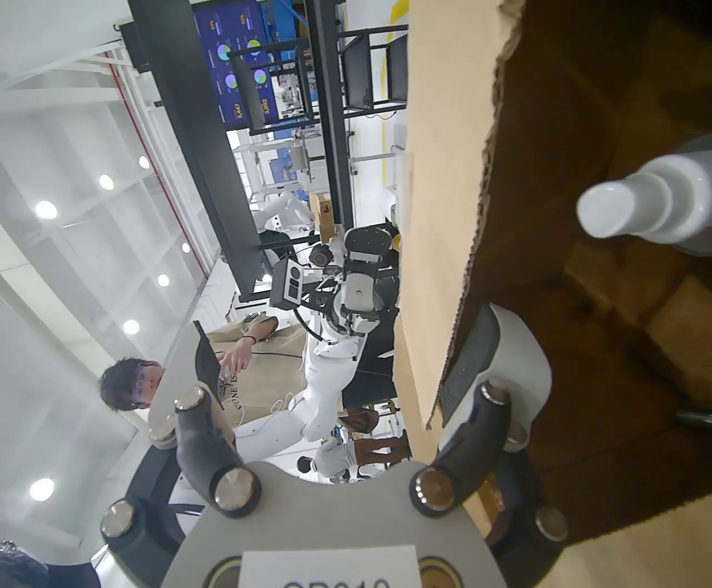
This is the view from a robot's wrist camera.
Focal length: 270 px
What depth would a depth sensor at the camera report for the spot at [118, 307] in m?
3.83 meters

Camera-to-spot at [569, 20] range in m?
0.12 meters

Estimate the distance that separates the spot at [120, 202] and the spot at [118, 307]. [m]
1.68 meters

Which one's further back, the spot at [67, 182] or the spot at [213, 417]?
The spot at [67, 182]

